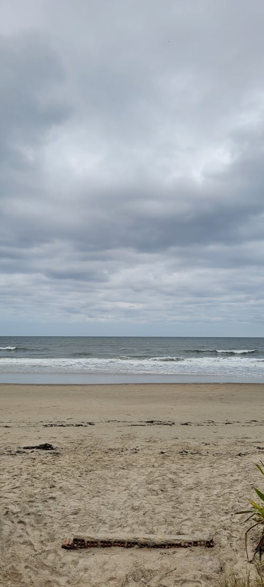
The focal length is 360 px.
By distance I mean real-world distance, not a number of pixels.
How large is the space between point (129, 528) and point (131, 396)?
10416mm

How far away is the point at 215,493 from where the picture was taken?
5.14m

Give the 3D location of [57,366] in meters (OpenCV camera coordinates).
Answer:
(-5.75, 5.67, 27.80)

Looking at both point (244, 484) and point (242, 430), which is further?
point (242, 430)

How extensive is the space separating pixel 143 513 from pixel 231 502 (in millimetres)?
1238

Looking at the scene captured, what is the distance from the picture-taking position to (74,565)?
373 centimetres

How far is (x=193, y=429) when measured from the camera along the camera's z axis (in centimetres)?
927

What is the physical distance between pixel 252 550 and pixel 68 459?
360 cm

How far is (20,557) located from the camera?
3828mm

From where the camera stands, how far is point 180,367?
94.2 feet

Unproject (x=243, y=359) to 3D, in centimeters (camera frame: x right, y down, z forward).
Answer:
(1146, 680, 3681)

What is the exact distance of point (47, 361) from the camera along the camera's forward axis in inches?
1252

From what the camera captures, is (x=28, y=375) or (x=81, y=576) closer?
(x=81, y=576)

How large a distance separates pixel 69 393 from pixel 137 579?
12025 mm

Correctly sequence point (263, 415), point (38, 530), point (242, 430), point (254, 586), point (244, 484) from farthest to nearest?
point (263, 415) > point (242, 430) > point (244, 484) > point (38, 530) > point (254, 586)

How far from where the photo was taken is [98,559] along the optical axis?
3.81 metres

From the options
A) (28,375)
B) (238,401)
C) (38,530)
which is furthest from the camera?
(28,375)

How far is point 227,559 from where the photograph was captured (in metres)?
3.81

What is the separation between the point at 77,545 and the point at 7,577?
0.76 meters

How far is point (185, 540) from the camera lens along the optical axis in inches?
159

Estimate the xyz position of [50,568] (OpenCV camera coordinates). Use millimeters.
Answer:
(-842, 2831, 3701)

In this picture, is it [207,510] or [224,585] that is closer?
[224,585]

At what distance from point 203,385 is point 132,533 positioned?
1437 centimetres
